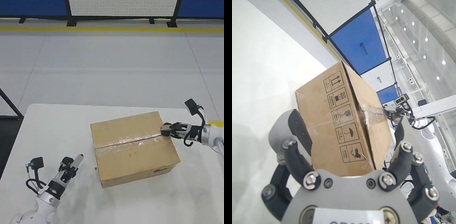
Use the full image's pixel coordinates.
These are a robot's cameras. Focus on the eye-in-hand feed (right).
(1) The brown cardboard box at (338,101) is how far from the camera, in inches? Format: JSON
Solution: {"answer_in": 8.8}
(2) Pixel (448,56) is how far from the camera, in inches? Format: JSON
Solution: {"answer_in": 143.0}
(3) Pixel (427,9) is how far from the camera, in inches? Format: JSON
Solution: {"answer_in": 150.7}
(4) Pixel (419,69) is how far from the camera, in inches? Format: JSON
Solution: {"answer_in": 198.0}
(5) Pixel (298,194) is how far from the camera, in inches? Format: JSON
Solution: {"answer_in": 2.2}
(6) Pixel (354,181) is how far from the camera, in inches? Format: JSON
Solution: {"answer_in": 2.4}
